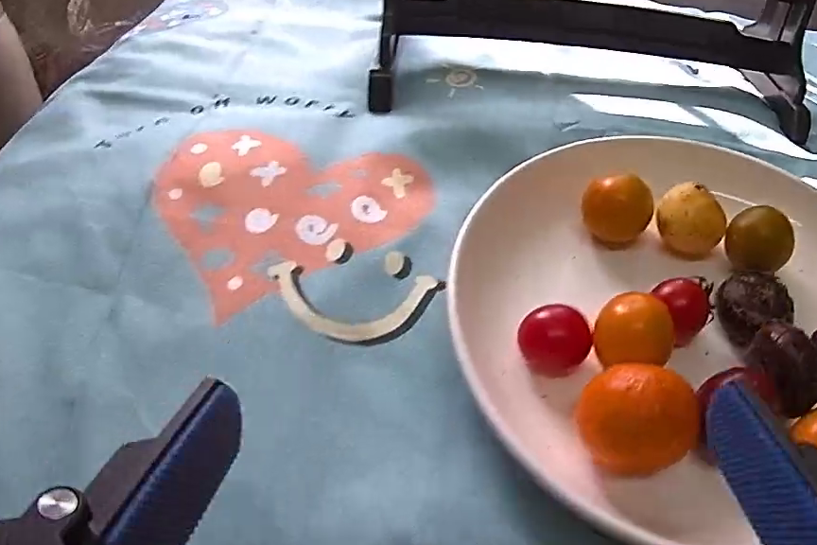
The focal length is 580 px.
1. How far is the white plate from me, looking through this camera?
About 28.6 cm
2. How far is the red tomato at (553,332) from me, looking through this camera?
About 23.2 cm
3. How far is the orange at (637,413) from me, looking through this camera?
About 18.5 cm
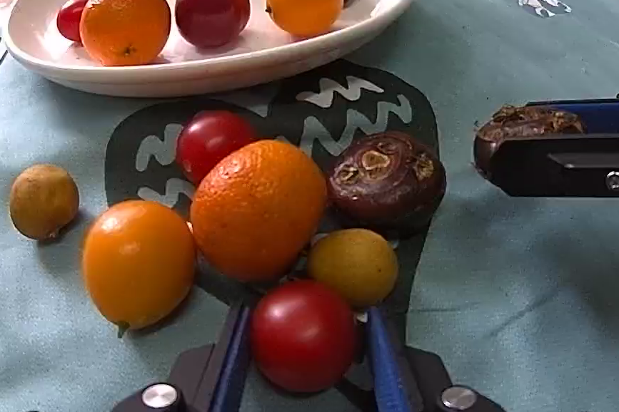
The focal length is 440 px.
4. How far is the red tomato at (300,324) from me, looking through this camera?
About 10.9 cm
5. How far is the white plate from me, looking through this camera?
About 16.2 cm
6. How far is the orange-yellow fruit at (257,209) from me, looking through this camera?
About 11.9 cm
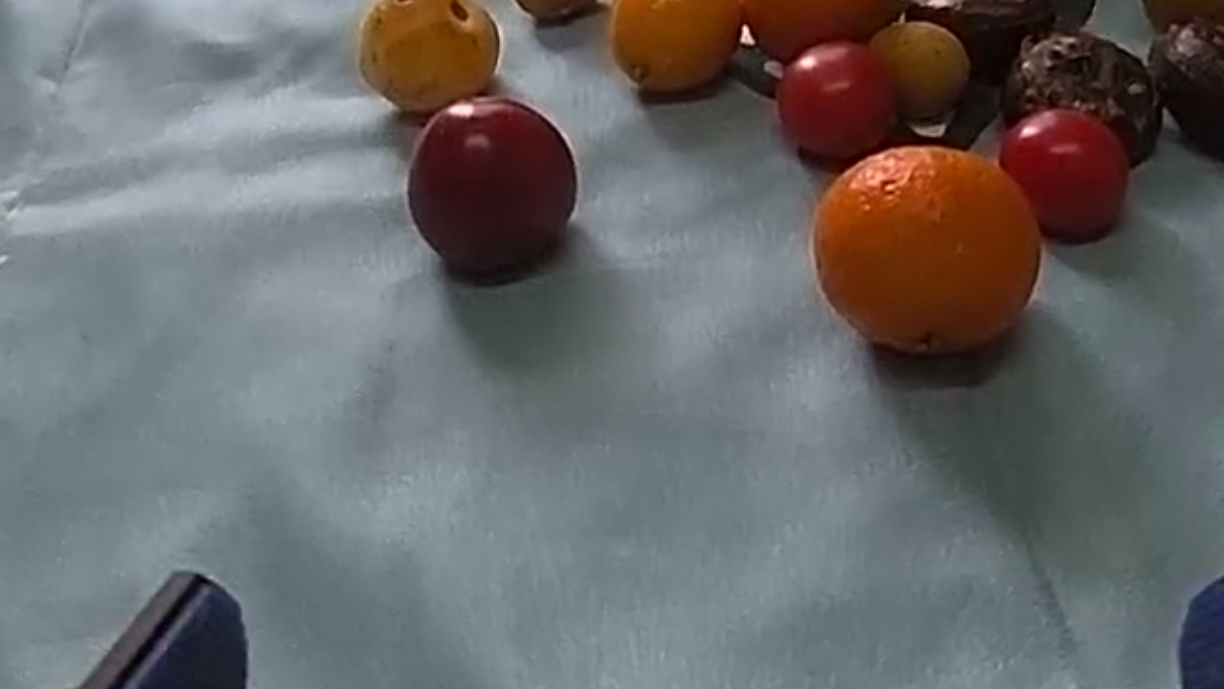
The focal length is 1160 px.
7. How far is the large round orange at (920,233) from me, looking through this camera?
About 21.8 cm
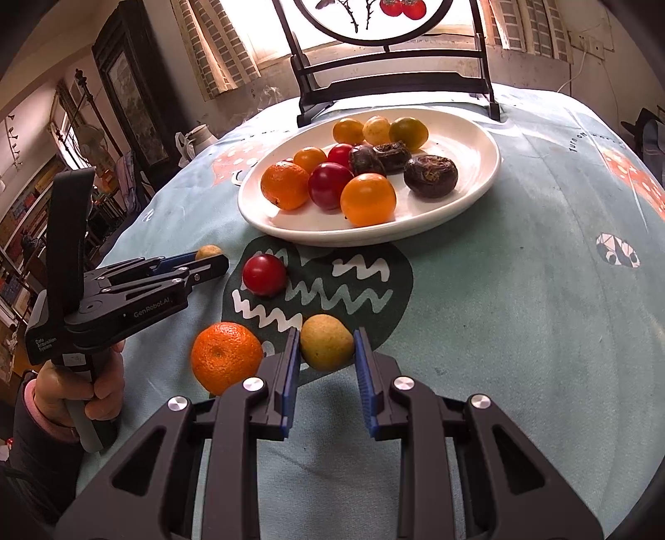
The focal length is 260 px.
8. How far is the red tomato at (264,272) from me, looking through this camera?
About 17.0 cm
